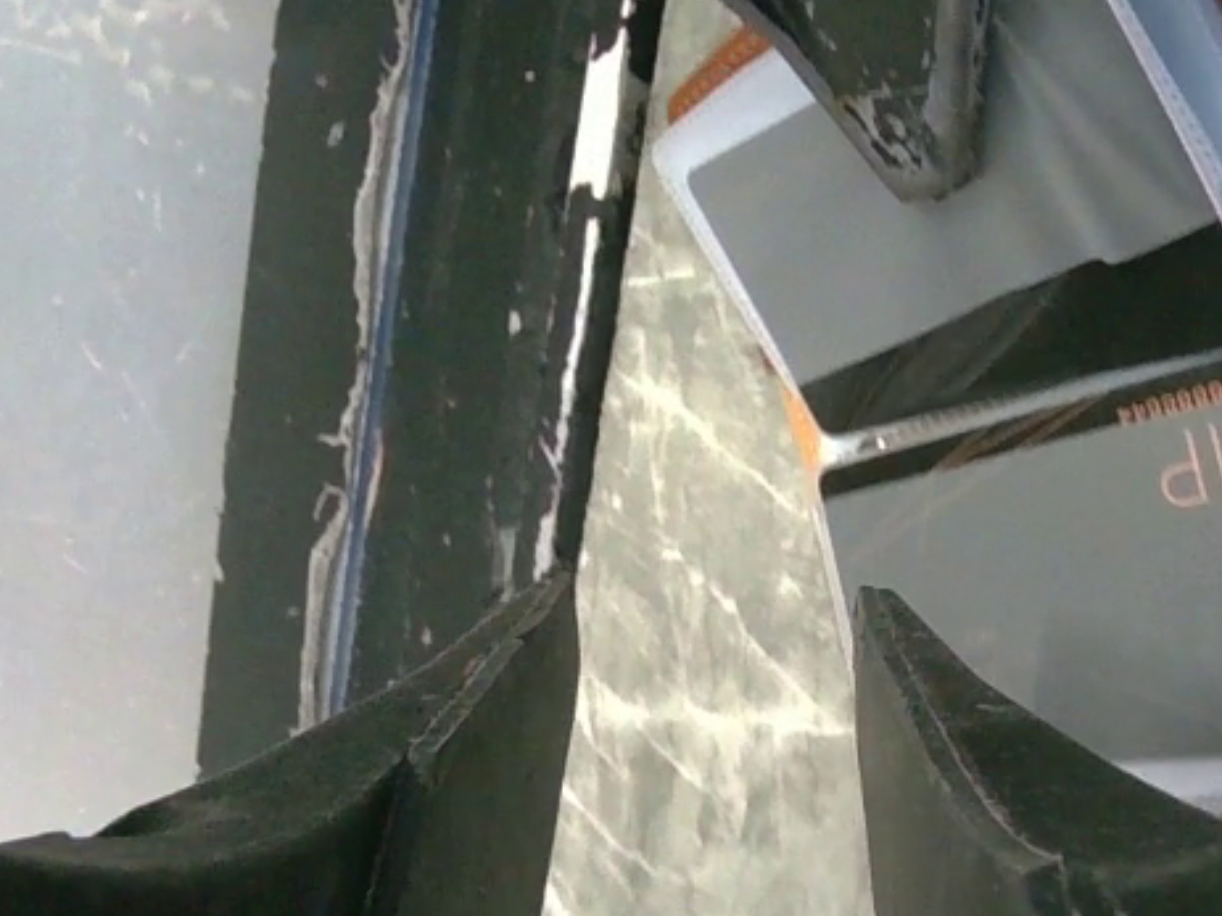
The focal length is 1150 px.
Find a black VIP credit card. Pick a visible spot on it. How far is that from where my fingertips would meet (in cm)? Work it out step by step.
Where the fingertips would meet: pixel (707, 614), depth ~ 14.9 cm
Black VIP credit card: pixel (1123, 539), depth ~ 16.4 cm
Forward = object depth - fingertip depth = 16.4 - 14.9 = 1.5 cm
Right of the fingertips ~ 5.9 cm
Down from the fingertips ~ -0.9 cm
Total distance = sqrt(forward**2 + right**2 + down**2) = sqrt(1.5**2 + 5.9**2 + (-0.9)**2) = 6.2 cm
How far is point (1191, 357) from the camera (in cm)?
15.6
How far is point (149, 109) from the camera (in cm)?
33.0
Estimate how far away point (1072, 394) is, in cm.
16.8
